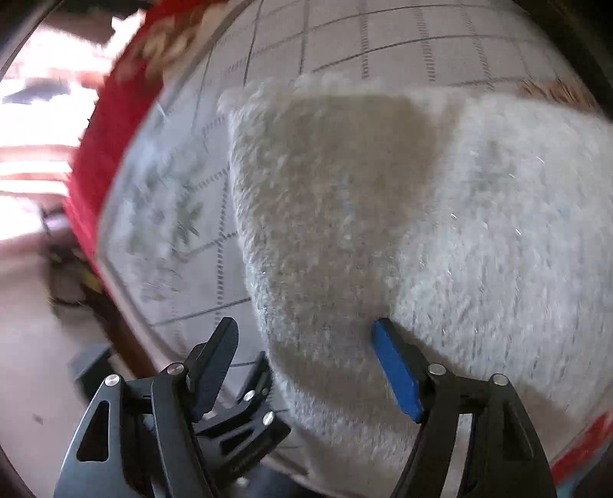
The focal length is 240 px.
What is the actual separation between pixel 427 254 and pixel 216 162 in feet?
0.43

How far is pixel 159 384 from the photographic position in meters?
0.06

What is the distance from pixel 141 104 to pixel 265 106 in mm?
193

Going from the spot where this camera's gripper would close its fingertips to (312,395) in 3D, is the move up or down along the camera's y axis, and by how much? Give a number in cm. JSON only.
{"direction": "down", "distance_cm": 3.8}

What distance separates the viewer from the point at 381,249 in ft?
0.34

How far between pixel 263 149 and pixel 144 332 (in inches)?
7.11

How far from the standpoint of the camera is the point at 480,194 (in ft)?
0.27

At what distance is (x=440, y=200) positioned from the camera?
93 mm

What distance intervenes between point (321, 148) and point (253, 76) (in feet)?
0.27

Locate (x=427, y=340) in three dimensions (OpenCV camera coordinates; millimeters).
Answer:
(56, 37, 93)

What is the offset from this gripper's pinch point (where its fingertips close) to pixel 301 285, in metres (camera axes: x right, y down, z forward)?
(-0.003, -0.024, -0.021)

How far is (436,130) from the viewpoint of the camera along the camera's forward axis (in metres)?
0.09

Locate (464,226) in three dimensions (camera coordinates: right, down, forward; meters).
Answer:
(0.071, -0.015, 0.087)

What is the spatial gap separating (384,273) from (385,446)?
0.343 ft

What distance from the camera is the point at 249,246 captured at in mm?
114

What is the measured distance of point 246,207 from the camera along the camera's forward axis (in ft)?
0.37

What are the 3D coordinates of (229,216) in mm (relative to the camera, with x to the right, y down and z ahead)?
(-45, -25, 133)

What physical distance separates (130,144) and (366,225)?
0.805 ft

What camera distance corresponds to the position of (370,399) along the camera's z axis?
10.6 cm

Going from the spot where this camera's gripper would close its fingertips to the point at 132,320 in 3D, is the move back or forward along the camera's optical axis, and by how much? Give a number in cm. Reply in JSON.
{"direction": "forward", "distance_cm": 4.3}

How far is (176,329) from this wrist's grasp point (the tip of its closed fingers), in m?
0.10

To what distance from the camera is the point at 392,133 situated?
9.8 cm
